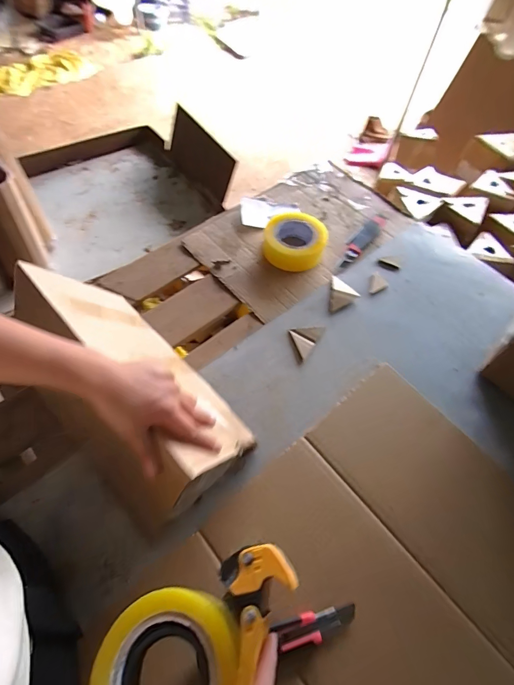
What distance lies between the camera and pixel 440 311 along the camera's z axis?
687 mm

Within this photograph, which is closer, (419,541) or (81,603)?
(81,603)

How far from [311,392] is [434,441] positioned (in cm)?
20.6

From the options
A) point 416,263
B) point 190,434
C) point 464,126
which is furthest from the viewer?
point 464,126

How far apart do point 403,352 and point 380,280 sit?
0.149 m

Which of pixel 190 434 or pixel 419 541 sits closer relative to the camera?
pixel 190 434

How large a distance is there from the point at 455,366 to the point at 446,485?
20.1 cm

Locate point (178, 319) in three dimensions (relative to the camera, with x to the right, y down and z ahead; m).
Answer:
(-0.142, -0.042, 0.647)

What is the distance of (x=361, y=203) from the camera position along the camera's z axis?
805 mm

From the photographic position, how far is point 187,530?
0.476 m

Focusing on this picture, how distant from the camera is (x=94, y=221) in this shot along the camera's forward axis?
1.183 metres

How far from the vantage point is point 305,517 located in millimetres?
492

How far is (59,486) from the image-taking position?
0.502 meters

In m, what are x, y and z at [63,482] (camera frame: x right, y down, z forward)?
(-0.275, 0.200, 0.505)

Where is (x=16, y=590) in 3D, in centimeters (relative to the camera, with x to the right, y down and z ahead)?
(-18.9, 19.5, 27.8)

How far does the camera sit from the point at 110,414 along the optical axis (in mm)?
344

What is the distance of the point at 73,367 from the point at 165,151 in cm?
131.5

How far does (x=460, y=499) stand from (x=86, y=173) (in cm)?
146.7

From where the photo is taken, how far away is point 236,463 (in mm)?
517

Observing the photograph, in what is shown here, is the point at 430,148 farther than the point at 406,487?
Yes

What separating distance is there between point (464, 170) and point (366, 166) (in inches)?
20.52

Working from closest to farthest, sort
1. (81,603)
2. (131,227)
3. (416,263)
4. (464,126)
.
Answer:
(81,603), (416,263), (131,227), (464,126)

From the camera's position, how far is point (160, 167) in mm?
1376
